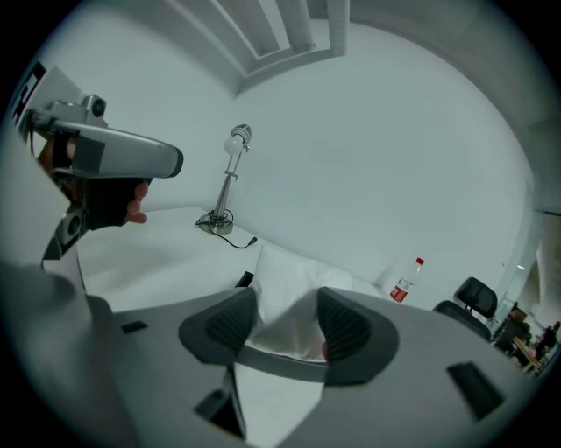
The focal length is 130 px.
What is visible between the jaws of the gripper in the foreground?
A plain white object

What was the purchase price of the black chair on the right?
The price of the chair cannot be determined from the photo.

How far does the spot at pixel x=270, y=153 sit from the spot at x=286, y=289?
608 mm.

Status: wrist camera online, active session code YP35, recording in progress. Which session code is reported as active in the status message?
The active session code is YP35.

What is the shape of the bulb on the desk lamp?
The bulb of the lamp is rounded.

